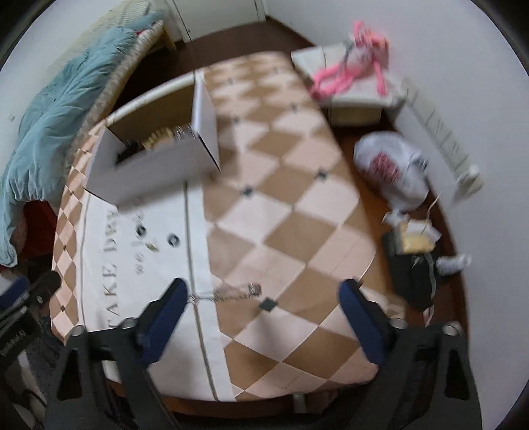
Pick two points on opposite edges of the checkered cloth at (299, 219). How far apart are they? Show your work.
Real size ~ 16.9 cm
Edge pixels: (207, 238), (363, 207)
Apparent size = sqrt((363 - 207)**2 + (238 - 207)**2) = 159 px
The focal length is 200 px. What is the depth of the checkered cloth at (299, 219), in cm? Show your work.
Depth = focal length * real size / apparent size = 200 * 16.9 / 159 = 21.3 cm
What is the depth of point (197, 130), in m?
0.172
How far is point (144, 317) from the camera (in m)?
0.069
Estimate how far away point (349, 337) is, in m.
0.161
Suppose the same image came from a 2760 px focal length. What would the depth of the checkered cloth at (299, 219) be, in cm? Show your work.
Depth = focal length * real size / apparent size = 2760 * 16.9 / 159 = 293.4 cm
